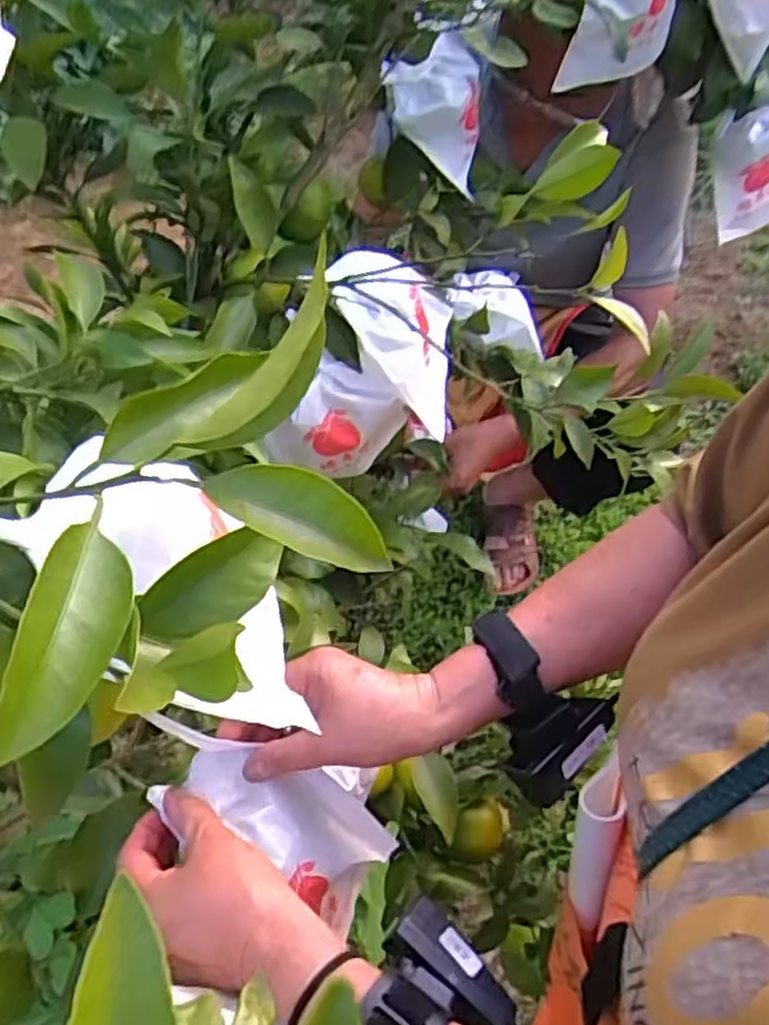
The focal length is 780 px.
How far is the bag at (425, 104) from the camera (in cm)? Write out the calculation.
Endpoints: (459, 33), (459, 192)
Physical size: about 14.9 cm
Size in the image = 192 - 33 = 159 px
Depth = focal length * physical size / size in the image = 780 * 14.9 / 159 = 73.1 cm
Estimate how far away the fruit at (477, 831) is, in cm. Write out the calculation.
Endpoints: (480, 802), (480, 861)
Physical size: about 5.6 cm
Size in the image = 861 - 802 = 59 px
Depth = focal length * physical size / size in the image = 780 * 5.6 / 59 = 74.0 cm
